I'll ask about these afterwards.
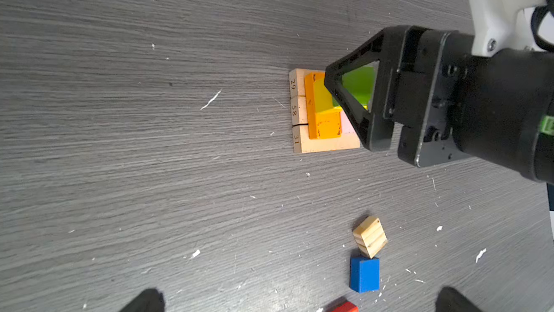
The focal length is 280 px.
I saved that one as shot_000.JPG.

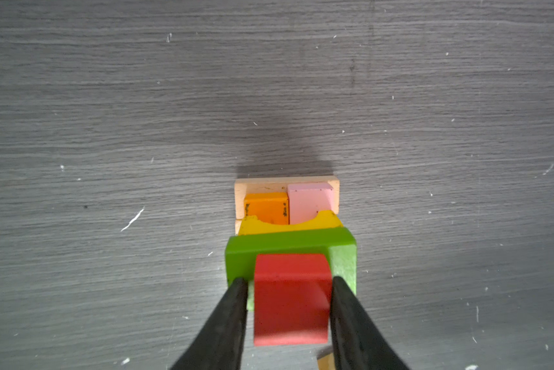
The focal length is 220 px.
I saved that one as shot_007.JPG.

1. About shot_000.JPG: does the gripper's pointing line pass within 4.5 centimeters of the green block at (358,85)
No.
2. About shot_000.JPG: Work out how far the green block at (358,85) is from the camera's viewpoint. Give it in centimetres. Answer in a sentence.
The camera is separated from the green block at (358,85) by 21.0 centimeters.
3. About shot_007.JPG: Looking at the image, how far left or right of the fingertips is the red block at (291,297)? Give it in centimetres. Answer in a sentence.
To line the gripper up with the red block at (291,297), it needs to move 0.3 centimeters right.
